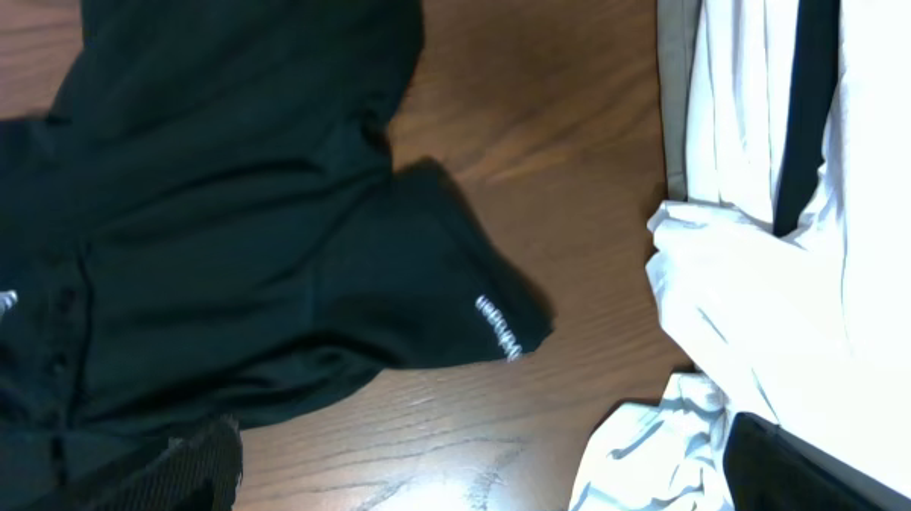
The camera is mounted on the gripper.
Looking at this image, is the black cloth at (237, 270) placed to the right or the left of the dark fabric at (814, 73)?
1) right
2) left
2
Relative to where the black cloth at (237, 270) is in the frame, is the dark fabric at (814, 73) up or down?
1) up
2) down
1
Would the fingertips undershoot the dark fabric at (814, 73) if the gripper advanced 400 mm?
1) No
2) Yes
1
